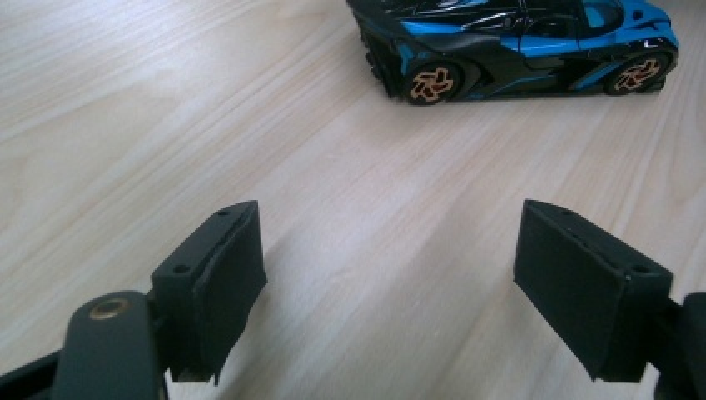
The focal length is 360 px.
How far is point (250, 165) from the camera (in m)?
0.129
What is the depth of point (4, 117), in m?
0.131
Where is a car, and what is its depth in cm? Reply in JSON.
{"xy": [515, 42], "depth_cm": 13.4}
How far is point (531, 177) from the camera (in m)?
0.137
